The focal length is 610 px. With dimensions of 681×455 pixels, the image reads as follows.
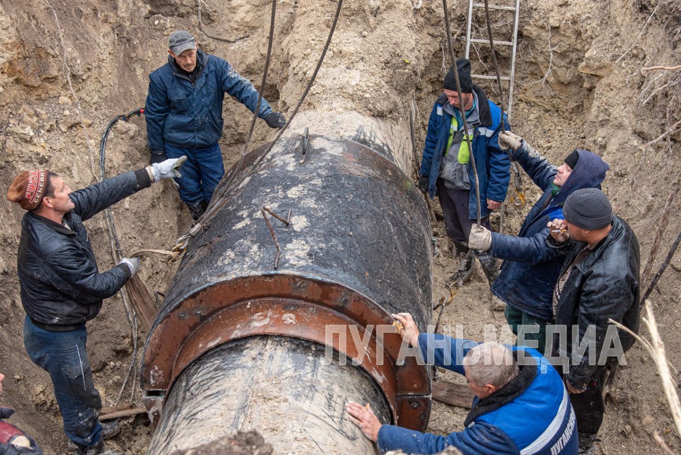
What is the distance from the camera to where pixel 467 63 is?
4.66 meters

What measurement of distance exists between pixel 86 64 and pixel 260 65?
5.05 ft

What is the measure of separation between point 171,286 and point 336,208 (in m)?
0.95

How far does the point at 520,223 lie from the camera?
5.82 m

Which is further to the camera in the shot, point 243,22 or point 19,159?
point 243,22

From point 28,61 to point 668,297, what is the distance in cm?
501

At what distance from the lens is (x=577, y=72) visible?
5.66 m

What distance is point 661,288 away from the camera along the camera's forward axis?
442cm

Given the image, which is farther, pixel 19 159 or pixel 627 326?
pixel 19 159

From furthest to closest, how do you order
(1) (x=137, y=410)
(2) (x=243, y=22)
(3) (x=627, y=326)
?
(2) (x=243, y=22) > (1) (x=137, y=410) > (3) (x=627, y=326)

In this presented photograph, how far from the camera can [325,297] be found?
8.94 ft

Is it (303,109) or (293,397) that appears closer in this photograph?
(293,397)

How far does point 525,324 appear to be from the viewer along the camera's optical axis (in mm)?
3910

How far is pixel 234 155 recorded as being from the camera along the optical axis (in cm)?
591

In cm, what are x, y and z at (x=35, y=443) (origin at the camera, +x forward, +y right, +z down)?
(272, -135, 96)

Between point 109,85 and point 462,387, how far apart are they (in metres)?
3.79

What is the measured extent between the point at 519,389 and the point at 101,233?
347 centimetres

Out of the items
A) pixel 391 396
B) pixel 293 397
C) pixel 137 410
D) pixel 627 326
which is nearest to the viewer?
pixel 293 397

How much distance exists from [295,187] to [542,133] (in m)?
3.55

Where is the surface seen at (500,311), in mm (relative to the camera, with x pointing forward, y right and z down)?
(5348, 1397, 729)

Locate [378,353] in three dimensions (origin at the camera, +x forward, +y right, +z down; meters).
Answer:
(2.78, 0.17, 0.57)

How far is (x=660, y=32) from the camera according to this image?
495 cm

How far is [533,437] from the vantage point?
8.34 ft
